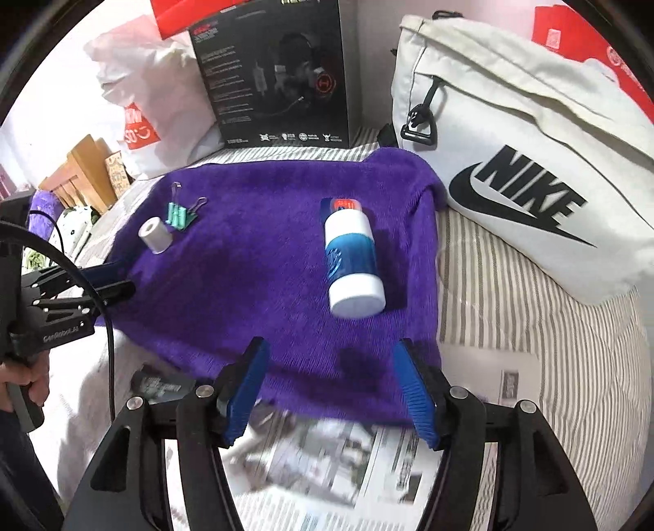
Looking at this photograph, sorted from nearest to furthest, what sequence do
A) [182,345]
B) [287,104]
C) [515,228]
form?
[182,345]
[515,228]
[287,104]

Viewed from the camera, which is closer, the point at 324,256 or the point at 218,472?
the point at 218,472

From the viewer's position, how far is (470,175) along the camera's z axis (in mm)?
179

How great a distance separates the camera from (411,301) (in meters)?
0.16

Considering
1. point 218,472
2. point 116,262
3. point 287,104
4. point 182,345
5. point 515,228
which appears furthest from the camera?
point 287,104

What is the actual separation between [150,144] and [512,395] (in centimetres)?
51.4

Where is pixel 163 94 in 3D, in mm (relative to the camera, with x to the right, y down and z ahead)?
(-234, -254, 216)

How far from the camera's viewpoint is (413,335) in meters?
0.14

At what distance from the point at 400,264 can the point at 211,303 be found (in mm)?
159

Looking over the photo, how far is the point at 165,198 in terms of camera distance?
0.27m

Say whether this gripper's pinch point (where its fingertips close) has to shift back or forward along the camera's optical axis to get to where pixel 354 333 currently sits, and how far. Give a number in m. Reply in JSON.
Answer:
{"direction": "forward", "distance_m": 0.040}

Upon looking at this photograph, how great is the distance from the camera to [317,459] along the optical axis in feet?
0.42

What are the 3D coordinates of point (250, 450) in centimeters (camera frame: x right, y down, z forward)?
(-5.5, 11.6, 13.3)

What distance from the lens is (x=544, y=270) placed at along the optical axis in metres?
0.18

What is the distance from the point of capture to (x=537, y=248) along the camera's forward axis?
16.7 cm

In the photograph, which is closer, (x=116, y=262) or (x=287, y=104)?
(x=116, y=262)

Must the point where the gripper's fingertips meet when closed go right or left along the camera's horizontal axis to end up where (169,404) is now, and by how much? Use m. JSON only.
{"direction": "left", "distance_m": 0.059}

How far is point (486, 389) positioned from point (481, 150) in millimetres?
180

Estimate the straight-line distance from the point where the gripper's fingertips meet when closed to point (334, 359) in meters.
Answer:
0.04

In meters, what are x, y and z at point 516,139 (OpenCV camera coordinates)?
(0.141, -0.106, 0.132)

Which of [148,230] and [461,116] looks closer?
[461,116]

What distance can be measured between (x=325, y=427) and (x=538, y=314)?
7.69 inches

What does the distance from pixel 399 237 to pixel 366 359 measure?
4.25 inches

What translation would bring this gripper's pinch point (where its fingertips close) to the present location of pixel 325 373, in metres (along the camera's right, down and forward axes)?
(-0.006, 0.026, 0.027)

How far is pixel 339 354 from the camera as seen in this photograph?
6.39 inches

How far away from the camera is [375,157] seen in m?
0.23

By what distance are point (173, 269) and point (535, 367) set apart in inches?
12.99
